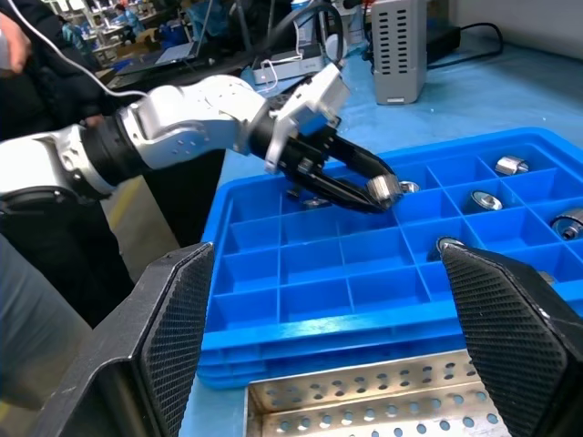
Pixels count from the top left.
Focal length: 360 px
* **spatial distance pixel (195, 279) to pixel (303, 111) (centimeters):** 21
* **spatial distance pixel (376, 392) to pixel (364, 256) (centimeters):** 12
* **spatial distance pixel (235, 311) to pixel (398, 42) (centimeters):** 53
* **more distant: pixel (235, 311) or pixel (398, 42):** pixel (398, 42)
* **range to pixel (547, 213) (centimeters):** 30
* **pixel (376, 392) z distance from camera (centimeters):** 23
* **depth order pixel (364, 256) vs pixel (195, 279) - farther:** pixel (364, 256)
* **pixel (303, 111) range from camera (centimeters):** 27
